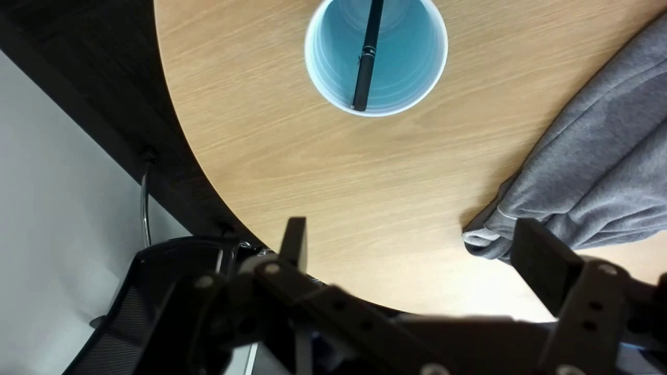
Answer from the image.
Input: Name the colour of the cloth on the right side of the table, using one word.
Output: Grey
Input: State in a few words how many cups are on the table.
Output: Just one cup
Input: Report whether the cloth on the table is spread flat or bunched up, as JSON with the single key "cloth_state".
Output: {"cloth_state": "bunched up"}
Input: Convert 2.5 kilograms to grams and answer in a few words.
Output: 2,500 grams
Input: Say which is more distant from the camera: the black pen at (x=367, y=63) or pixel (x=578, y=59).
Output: pixel (x=578, y=59)
